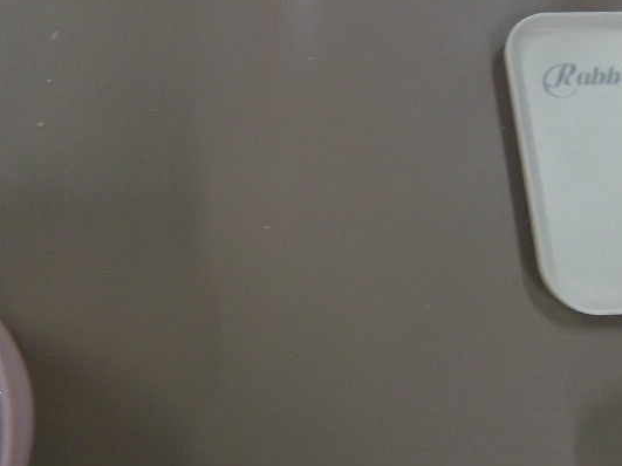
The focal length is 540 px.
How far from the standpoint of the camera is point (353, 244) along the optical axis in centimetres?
37.3

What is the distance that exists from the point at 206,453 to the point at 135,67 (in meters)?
0.272

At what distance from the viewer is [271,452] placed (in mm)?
343

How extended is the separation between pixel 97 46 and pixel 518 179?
320 millimetres

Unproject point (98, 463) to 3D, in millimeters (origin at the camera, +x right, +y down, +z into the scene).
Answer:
(-132, 143, 338)

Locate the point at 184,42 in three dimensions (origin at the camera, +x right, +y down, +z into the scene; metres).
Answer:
(-0.094, -0.141, 0.400)

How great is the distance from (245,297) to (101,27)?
0.230 meters

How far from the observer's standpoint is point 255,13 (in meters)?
0.407

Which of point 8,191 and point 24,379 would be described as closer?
point 24,379

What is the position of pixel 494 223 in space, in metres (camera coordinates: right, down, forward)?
(0.127, -0.007, 0.380)

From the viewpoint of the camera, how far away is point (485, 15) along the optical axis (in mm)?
414

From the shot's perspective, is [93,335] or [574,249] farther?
[574,249]

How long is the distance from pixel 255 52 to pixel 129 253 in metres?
0.173

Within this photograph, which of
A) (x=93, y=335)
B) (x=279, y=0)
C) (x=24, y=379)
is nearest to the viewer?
(x=24, y=379)

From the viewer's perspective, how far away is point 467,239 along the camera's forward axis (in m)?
0.377

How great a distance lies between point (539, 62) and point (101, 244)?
1.120ft

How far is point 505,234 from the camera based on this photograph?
0.378 metres

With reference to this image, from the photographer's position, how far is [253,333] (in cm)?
35.8

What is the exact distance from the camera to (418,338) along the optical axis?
36.1 centimetres

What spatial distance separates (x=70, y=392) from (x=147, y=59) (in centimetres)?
23.8

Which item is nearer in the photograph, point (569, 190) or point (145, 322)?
point (145, 322)

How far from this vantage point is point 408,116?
394 mm

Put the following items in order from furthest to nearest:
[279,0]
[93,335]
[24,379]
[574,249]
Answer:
[279,0] → [574,249] → [93,335] → [24,379]
